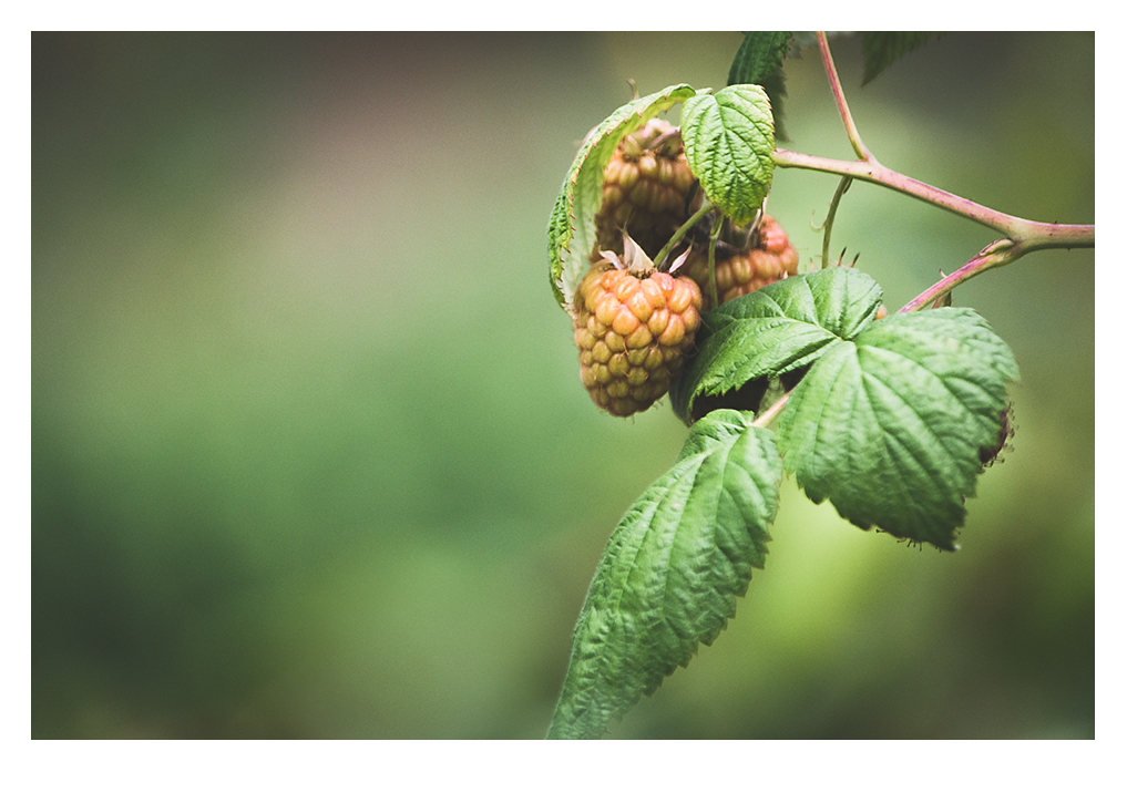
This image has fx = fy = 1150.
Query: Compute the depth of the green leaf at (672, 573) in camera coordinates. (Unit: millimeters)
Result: Looks like 145 mm.
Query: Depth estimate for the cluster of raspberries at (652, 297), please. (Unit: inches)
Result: Depth: 6.3 in.
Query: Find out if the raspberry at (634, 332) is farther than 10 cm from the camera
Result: Yes.
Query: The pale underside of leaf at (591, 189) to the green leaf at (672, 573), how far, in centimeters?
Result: It comes to 5.7 cm.
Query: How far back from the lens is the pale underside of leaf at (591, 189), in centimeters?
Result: Roughly 16.6 cm from the viewpoint.
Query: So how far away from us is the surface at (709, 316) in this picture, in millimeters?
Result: About 169 mm.
